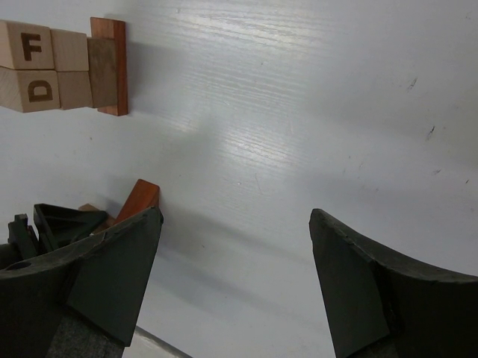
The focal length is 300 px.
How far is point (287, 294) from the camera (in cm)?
30.4
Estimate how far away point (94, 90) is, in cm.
26.4
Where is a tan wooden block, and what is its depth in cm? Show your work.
Position in the image: (25, 42)
Edge pixels: (26, 24), (26, 68)
Span in pixels = 68 − 24 = 44 px
Physical span ≈ 3.0 cm
Distance from the camera = focal length × physical span ÷ span in pixels = 300 × 3.0 ÷ 44 = 20.5 cm
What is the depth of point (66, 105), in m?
0.24
